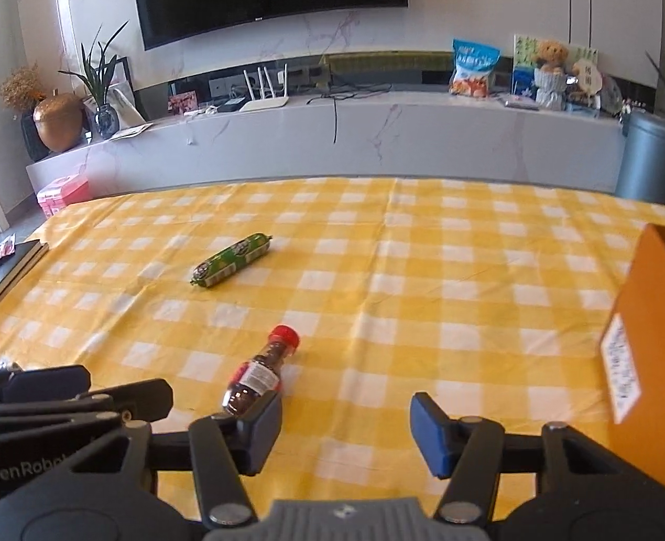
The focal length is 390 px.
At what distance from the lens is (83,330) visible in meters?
0.325

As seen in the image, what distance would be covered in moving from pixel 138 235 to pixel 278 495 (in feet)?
1.309

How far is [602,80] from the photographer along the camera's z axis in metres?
1.236

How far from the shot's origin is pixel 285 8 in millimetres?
1333

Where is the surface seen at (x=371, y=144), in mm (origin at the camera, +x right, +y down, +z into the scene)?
(148, -487, 1465)

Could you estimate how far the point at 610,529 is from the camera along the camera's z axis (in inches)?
1.60

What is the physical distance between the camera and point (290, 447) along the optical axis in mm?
215

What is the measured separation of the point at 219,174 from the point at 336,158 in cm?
52.6

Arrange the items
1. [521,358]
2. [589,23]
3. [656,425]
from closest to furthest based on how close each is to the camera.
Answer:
1. [656,425]
2. [521,358]
3. [589,23]

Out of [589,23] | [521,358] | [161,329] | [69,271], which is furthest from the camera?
[589,23]

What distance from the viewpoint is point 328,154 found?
151.7cm

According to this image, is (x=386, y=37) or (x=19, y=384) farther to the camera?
(x=386, y=37)

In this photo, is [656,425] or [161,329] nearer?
[656,425]

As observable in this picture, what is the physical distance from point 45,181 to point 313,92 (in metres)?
1.650

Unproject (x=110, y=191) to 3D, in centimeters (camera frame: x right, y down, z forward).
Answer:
(-116.5, -44.0, 181.1)

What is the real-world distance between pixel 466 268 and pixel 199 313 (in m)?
0.238

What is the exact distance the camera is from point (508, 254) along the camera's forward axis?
35.2 cm

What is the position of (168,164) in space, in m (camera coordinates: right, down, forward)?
(-0.755, -0.501, 1.669)

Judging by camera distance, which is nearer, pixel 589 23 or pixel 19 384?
pixel 19 384

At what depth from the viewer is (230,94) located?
1.695 metres

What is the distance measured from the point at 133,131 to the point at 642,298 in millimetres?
1976

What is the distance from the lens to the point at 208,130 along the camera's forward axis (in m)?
1.549

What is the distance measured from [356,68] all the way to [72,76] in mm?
1582
